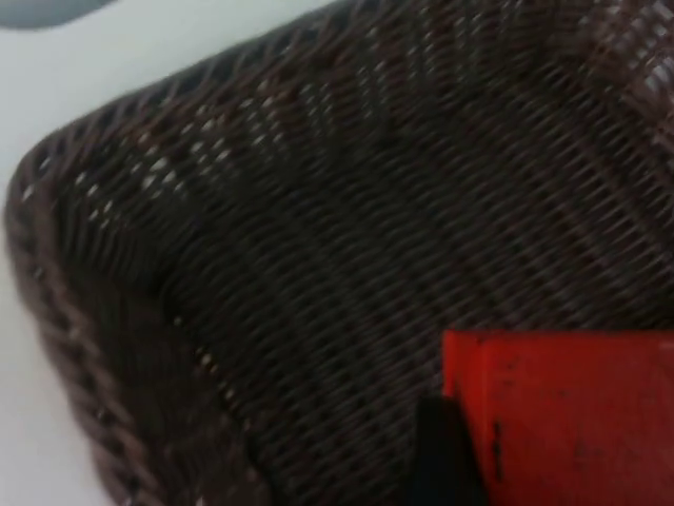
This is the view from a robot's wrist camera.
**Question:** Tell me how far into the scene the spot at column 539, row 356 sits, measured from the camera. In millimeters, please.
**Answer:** Estimated at 93 mm.

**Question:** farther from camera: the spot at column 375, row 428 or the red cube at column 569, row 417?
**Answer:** That would be the spot at column 375, row 428.

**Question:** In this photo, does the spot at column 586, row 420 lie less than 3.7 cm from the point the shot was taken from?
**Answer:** No

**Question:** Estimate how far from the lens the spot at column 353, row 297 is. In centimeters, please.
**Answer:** It's 26.2 cm away.

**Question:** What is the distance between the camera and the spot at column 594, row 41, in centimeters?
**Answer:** Its depth is about 29.7 cm.

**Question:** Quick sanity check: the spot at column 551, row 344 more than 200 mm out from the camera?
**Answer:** No

